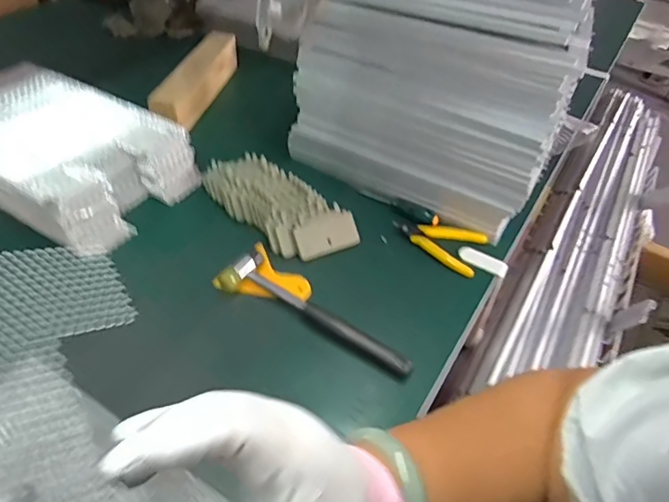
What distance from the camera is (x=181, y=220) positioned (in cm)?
65.7

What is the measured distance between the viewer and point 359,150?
690 mm

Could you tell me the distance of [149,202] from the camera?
0.688 meters

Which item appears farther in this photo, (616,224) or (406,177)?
(616,224)

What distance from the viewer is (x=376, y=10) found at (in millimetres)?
565

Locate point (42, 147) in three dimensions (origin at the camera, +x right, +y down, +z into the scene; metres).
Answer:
(-0.374, -0.133, 0.621)

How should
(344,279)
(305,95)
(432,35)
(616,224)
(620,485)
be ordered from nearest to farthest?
1. (620,485)
2. (432,35)
3. (344,279)
4. (305,95)
5. (616,224)

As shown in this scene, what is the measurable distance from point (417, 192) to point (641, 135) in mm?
841

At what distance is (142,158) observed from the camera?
63.9 centimetres

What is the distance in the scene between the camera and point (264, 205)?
0.637 metres

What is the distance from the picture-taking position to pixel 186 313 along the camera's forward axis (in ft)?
1.877

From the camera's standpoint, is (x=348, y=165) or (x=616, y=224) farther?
(x=616, y=224)

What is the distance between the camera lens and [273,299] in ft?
1.865

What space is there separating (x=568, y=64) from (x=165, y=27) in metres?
0.843

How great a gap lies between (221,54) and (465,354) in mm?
663

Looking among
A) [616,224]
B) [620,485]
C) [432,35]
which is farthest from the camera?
[616,224]

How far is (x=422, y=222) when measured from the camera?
679 millimetres

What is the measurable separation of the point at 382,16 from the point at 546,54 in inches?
7.36

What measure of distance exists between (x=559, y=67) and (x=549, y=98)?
3.7 cm

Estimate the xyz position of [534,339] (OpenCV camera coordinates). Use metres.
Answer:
(0.324, 0.144, 0.810)

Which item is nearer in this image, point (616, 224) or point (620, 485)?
point (620, 485)

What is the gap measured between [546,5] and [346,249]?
0.351 meters

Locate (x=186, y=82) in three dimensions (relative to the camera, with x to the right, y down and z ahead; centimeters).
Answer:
(-24.3, -27.7, 80.2)
